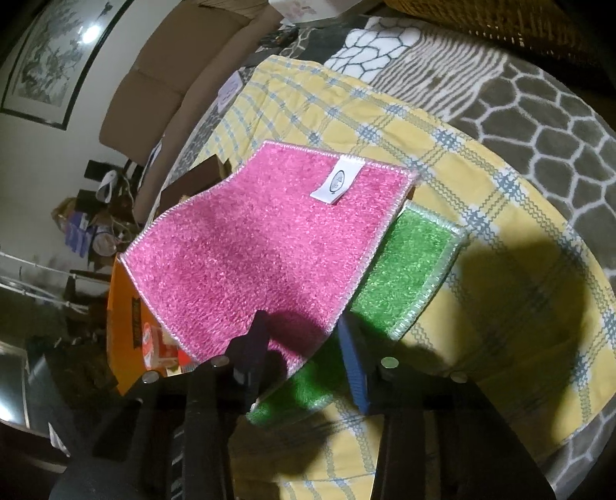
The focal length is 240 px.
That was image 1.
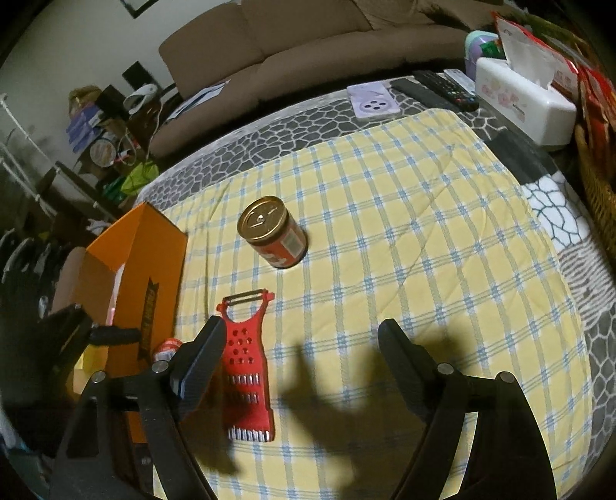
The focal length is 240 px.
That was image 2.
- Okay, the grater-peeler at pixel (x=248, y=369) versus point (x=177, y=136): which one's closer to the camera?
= grater-peeler at pixel (x=248, y=369)
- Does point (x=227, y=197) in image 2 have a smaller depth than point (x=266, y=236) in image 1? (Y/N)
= N
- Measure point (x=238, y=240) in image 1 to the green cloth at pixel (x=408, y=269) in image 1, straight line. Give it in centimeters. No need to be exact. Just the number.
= 11
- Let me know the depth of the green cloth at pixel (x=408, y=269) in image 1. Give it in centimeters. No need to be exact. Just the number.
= 11
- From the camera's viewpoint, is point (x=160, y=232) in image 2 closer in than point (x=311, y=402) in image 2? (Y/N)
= N
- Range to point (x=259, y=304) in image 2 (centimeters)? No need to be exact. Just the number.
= 23
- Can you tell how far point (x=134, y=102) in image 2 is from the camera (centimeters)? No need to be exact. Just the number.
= 82
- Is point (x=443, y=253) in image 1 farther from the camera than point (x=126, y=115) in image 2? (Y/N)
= N
